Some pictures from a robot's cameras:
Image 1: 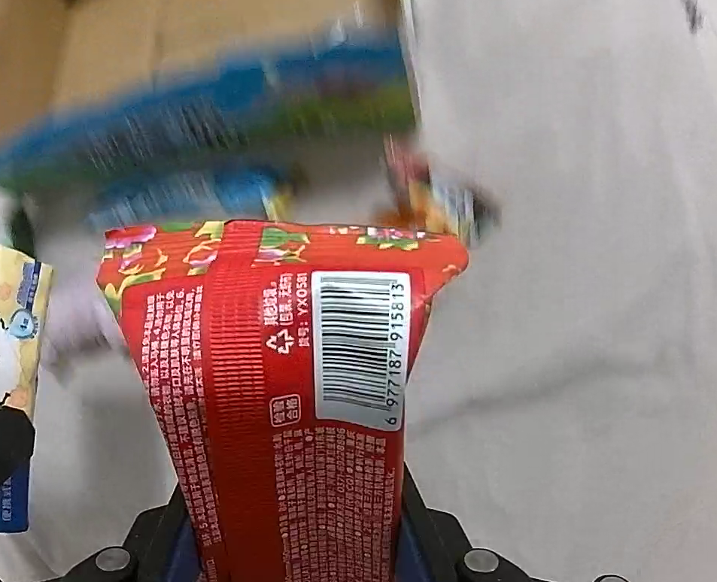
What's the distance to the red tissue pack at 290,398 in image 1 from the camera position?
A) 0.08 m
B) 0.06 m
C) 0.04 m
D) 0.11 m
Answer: A) 0.08 m
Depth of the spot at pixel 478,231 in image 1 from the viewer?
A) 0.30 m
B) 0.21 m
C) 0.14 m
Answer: B) 0.21 m
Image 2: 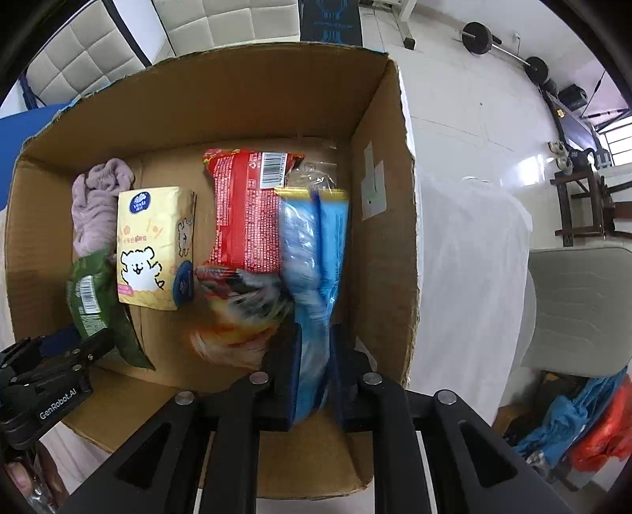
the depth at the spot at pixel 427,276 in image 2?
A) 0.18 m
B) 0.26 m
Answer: A) 0.18 m
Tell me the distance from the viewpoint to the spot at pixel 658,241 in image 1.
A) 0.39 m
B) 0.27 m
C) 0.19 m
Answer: C) 0.19 m
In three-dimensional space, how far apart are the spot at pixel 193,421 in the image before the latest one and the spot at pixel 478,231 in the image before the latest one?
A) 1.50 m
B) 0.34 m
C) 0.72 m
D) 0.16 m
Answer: D) 0.16 m
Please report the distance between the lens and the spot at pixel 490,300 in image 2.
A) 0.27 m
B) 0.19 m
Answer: B) 0.19 m
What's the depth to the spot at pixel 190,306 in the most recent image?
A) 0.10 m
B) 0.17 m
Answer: B) 0.17 m
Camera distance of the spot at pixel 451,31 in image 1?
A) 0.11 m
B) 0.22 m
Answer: B) 0.22 m
